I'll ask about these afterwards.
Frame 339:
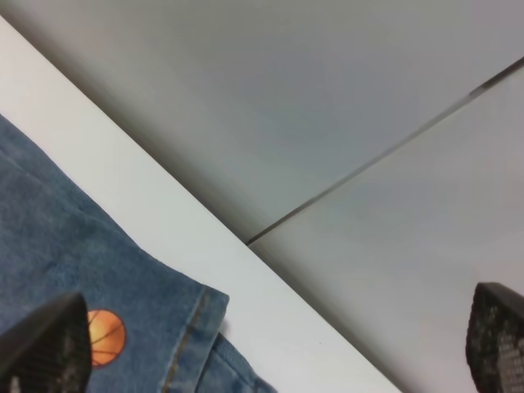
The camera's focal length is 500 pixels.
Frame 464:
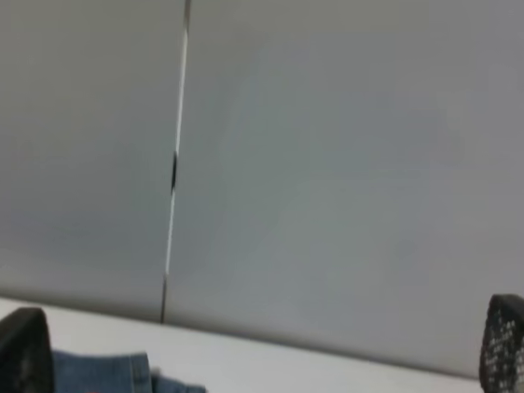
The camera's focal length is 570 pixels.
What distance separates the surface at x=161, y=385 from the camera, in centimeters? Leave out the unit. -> 57.8
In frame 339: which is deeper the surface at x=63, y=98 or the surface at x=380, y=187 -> surface at x=63, y=98
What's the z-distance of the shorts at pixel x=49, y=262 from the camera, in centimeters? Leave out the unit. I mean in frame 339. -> 25.7
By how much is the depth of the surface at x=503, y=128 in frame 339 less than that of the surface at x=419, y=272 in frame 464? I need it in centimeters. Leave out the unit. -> 34.8
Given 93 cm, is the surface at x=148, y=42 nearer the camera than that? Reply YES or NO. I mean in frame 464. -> YES
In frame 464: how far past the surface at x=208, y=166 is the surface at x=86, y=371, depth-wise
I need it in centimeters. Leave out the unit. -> 8.9
